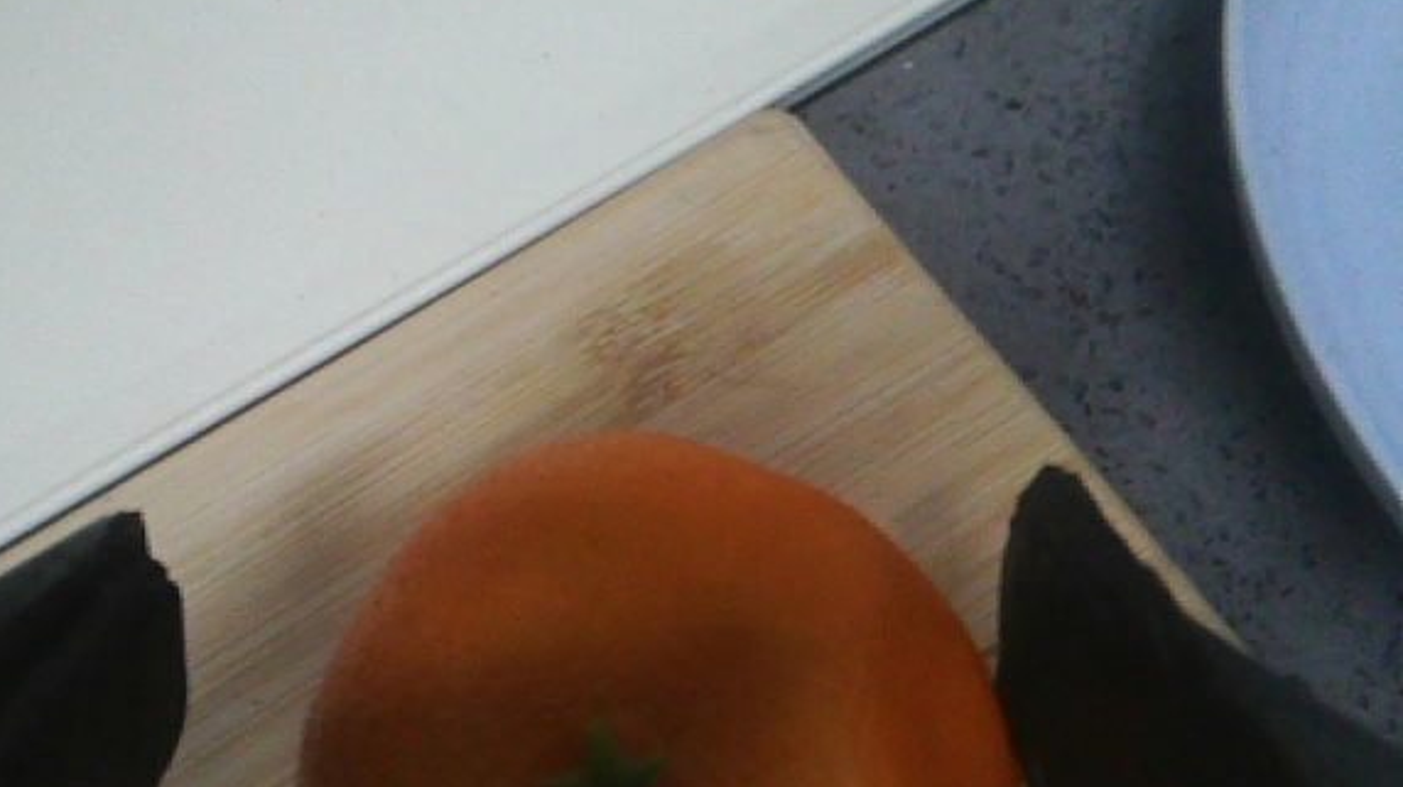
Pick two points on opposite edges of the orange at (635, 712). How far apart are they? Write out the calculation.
Real size ≈ 6.2 cm
Opposite edges: (312, 712), (999, 712)
Size in the image = 999 − 312 = 687 px
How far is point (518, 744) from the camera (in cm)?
9.6
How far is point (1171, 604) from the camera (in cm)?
8.6
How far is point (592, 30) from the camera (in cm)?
21.8
